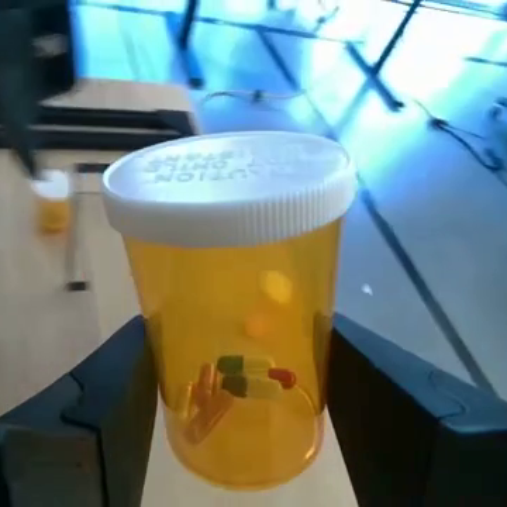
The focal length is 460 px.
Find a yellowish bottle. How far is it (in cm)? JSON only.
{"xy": [227, 203], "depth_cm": 6.8}
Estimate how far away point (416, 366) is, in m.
0.077
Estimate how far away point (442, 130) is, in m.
2.852
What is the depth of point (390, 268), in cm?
195.6
